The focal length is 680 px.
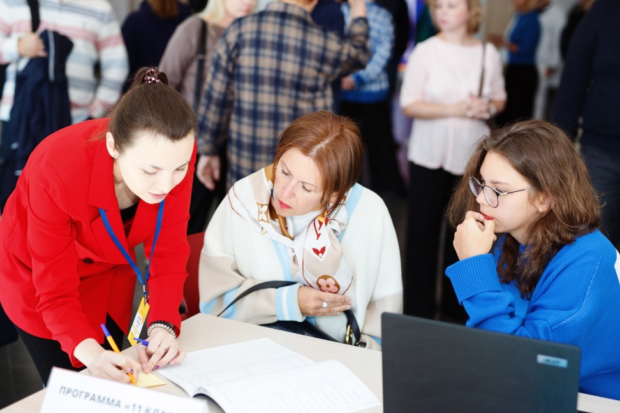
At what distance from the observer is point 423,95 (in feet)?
10.1

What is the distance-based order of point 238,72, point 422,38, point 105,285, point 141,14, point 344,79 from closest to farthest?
point 105,285 → point 238,72 → point 141,14 → point 344,79 → point 422,38

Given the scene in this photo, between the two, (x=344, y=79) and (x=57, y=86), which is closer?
(x=57, y=86)

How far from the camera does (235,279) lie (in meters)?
1.89

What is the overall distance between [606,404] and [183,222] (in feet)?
3.45

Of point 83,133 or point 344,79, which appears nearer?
point 83,133

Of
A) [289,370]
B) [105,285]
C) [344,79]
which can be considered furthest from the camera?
[344,79]

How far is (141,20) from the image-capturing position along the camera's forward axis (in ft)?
11.8

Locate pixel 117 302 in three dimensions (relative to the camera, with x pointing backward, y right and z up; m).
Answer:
(-1.85, -0.53, -0.26)

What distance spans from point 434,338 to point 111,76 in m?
2.43

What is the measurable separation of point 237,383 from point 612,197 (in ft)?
6.30

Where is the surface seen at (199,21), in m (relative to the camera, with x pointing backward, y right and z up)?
(-3.08, -0.50, 0.84)

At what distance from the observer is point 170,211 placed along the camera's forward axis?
1695mm

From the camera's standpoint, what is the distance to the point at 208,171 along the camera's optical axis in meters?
3.06

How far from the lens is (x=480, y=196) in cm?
164

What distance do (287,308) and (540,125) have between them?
796 millimetres

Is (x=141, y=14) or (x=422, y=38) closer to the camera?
(x=141, y=14)

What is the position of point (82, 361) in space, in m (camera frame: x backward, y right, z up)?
(-1.43, -0.48, -0.32)

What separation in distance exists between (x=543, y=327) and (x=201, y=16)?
228 cm

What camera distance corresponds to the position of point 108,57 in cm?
311

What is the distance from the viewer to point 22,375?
108 inches

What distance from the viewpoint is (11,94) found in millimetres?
2923

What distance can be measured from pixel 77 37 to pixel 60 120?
395mm
